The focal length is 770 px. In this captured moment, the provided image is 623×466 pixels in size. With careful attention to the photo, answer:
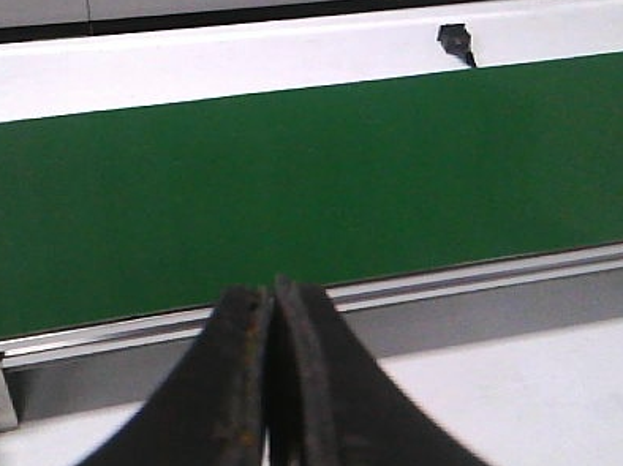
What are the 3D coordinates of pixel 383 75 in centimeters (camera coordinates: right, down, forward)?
(5.7, -12.4, 60.2)

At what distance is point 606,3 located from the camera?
2.262 ft

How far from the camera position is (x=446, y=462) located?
0.074m

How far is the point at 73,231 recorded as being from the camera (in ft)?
1.264

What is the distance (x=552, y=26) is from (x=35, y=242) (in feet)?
1.570

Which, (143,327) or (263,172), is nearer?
(143,327)

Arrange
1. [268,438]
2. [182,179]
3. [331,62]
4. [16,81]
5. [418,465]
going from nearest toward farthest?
[418,465]
[268,438]
[182,179]
[16,81]
[331,62]

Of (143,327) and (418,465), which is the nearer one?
(418,465)

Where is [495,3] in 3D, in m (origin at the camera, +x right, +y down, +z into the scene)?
(0.162, -0.202, 0.679)

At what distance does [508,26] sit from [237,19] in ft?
0.754

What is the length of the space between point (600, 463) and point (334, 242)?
16.7cm

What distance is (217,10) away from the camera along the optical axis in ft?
2.058

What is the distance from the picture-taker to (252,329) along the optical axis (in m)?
0.103

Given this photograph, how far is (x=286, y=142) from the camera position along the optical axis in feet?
1.442

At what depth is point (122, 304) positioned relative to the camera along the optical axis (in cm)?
35.9

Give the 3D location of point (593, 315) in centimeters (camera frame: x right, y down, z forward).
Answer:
(16.0, 4.6, 46.0)

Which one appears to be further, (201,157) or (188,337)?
(201,157)

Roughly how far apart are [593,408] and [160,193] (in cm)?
25.1

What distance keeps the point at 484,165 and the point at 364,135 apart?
69 millimetres

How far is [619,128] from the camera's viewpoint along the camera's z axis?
0.462 meters

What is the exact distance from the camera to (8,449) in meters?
0.383

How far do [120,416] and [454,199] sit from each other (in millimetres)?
205

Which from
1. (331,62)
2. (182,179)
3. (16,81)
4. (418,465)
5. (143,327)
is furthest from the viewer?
(331,62)
